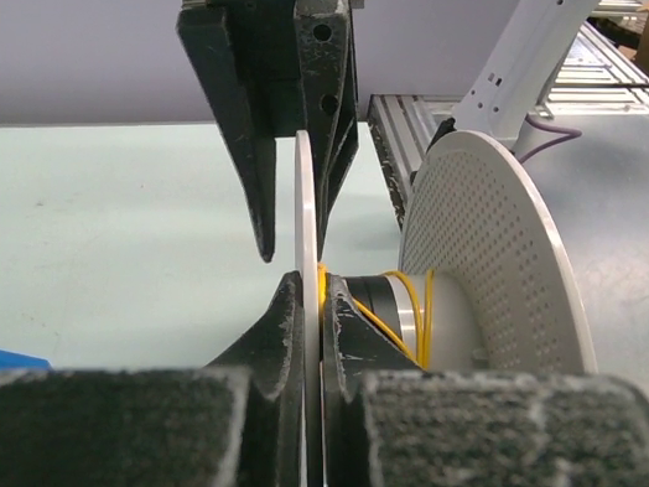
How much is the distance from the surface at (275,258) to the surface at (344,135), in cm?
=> 34.3 cm.
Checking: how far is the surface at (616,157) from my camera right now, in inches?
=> 30.3 in.
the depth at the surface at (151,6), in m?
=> 0.681 m.
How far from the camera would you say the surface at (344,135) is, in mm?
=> 260 mm.
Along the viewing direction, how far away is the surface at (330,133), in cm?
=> 22.7 cm.
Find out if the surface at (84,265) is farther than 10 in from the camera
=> Yes.
